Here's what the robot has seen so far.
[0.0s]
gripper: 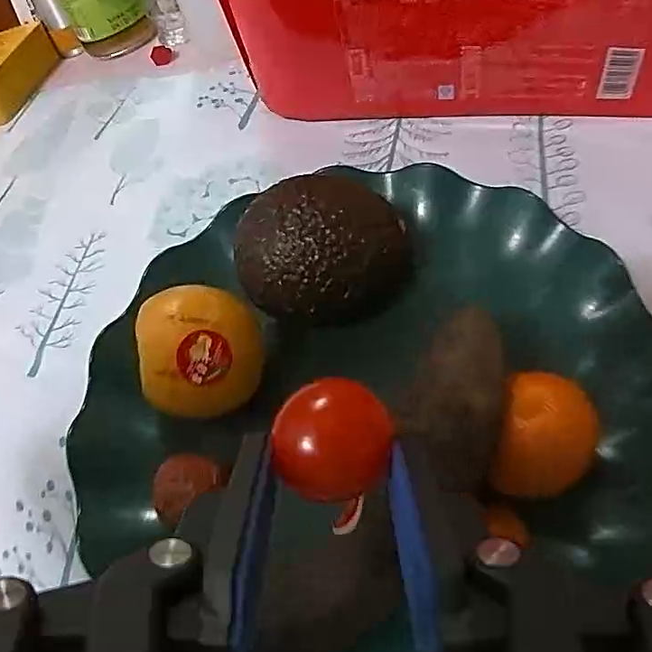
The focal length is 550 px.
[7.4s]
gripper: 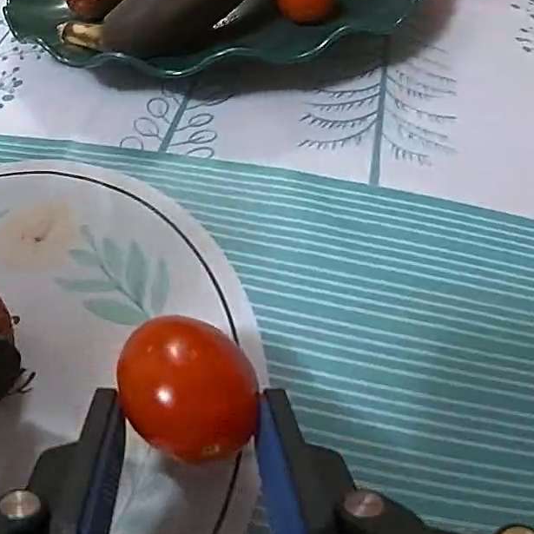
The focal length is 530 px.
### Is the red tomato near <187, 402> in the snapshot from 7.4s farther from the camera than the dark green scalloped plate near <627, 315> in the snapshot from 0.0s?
nope

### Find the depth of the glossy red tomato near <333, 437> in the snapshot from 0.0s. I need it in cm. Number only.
11.0

